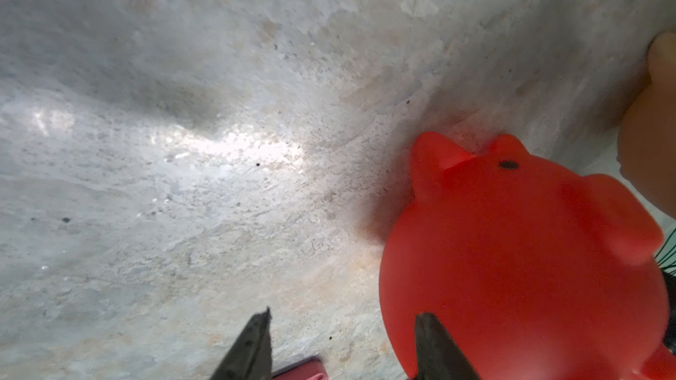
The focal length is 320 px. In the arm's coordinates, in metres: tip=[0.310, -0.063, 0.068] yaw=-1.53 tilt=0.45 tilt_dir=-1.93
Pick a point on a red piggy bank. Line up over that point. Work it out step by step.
Red piggy bank: at (521, 245)
Where the gripper would land: (286, 189)
Error right in the image ≈ 0.065 m
Error up in the image ≈ 0.004 m
Image right, in the arm's axes = (cos(yaw), sin(yaw)) = (cos(-1.53), sin(-1.53)) = (0.041, -0.999)
Image up, in the arm's axes = (-sin(yaw), cos(yaw)) = (0.999, 0.041)
Move = error right × image right + error up × image up = 0.065 × (0.041, -0.999) + 0.004 × (0.999, 0.041) = (0.007, -0.065) m
Goal = tip + move = (0.310, -0.063) + (0.007, -0.065) = (0.317, -0.128) m
Distance to move = √(0.007² + (-0.065)²) = 0.065 m
Already lined up (within 0.02 m)? 0.065 ≥ 0.02, so no
